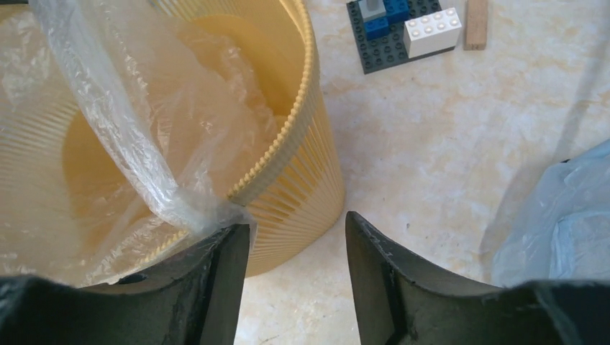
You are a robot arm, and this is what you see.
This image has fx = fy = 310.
When adding a border on one side to centre the bin at (41, 134), which side is left without a border, left or right? right
Cropping away the half of the image without the part of the bin at (41, 134), which half would be kept, left or right? left
If the small wooden block at (475, 43) were knocked straight sideways toward the closer of the photo's left and right edges, which edge would it head for, right or left? right
